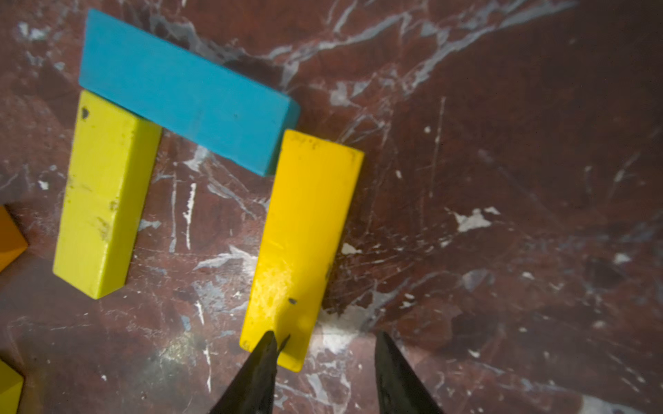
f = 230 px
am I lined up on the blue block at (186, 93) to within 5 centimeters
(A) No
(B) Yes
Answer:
A
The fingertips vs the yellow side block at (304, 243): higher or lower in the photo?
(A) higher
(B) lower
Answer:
B
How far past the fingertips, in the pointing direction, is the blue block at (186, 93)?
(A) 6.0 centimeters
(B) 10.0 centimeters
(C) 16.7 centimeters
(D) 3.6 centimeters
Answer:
D
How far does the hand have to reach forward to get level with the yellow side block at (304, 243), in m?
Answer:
0.013 meters
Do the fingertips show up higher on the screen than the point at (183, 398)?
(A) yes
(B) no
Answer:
A
